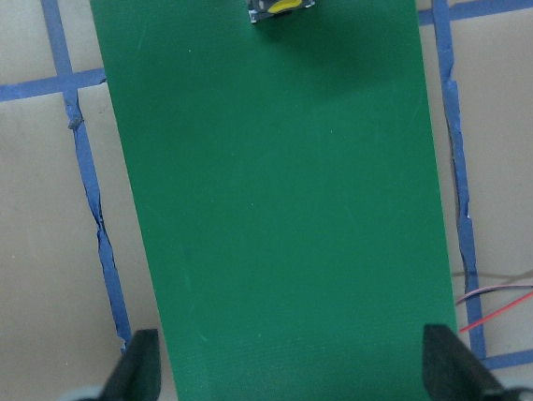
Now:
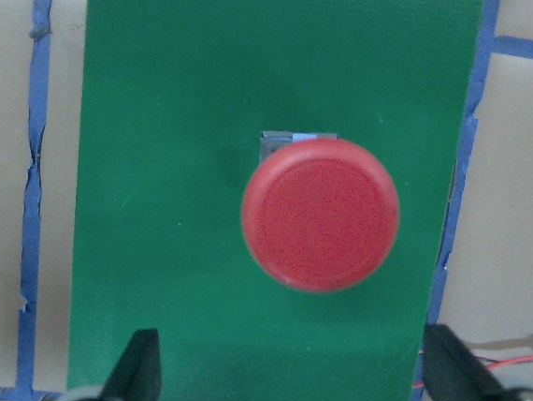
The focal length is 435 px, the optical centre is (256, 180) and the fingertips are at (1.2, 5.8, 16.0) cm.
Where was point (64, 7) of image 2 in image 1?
[88, 97]
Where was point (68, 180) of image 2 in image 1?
[132, 232]
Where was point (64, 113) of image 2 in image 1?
[113, 180]
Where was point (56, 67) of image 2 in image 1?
[96, 146]
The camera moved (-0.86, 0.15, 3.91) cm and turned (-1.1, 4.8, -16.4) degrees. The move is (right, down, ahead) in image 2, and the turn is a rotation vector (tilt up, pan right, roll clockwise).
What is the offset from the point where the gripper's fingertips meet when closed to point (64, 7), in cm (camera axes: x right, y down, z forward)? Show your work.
Same point in image 1: (88, 97)
Lens distortion: small
Without the rotation = (88, 97) rotated by (1.1, -4.8, 16.4) degrees = (77, 34)
Disparity in y = 34 - 7 = 27 px
Pixels from centre = 34 - 180 = -146 px
Depth = (focal length · move down - pixels from centre · move ahead) / disparity = (435 · 0.15 - (-146) · 3.91) / 27 = (65.25 - (-570.86)) / 27 = 636.11 / 27 = 23.6 cm
Right of the camera = (x - centre x) · depth / focal length = (64 - 256) · 23.6 / 435 = -10.4 cm
Down from the camera = (y - centre y) · depth / focal length = (7 - 180) · 23.6 / 435 = -9.4 cm
Offset = (right, down, depth) - fingertips = (-10.4, -9.4, 23.6) - (1.2, 5.8, 16.0) = (-11.6, -15.2, 7.6) cm
Would closing now pinch that exact spot? no
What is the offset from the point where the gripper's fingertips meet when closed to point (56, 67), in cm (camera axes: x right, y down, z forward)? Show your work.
Same point in image 1: (96, 146)
Lens distortion: small
Without the rotation = (96, 146) rotated by (1.1, -4.8, 16.4) degrees = (71, 86)
Disparity in y = 86 - 67 = 19 px
Pixels from centre = 86 - 180 = -94 px
Depth = (focal length · move down - pixels from centre · move ahead) / disparity = (435 · 0.15 - (-94) · 3.91) / 19 = (65.25 - (-367.54)) / 19 = 432.79 / 19 = 22.8 cm
Right of the camera = (x - centre x) · depth / focal length = (56 - 256) · 22.8 / 435 = -10.5 cm
Down from the camera = (y - centre y) · depth / focal length = (67 - 180) · 22.8 / 435 = -5.9 cm
Offset = (right, down, depth) - fingertips = (-10.5, -5.9, 22.8) - (1.2, 5.8, 16.0) = (-11.7, -11.7, 6.8) cm
Would closing now pinch that exact spot? no
